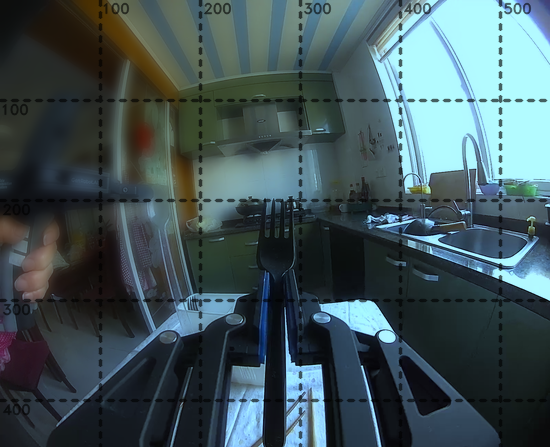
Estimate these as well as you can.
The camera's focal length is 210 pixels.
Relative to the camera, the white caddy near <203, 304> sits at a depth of 1 ft.
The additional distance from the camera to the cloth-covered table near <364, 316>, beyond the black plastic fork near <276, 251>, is 1 ft.
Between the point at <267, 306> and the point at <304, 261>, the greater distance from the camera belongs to the point at <304, 261>.
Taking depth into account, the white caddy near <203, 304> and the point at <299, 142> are 7 ft apart.
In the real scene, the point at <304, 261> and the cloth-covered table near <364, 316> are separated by 5 ft, point to point.
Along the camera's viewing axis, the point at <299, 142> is 7 ft out.
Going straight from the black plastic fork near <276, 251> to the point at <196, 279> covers 7 ft.
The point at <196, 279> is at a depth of 6 ft.
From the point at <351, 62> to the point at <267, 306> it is 8 ft.
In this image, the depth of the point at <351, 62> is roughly 5 ft.
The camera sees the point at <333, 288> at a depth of 6 ft.
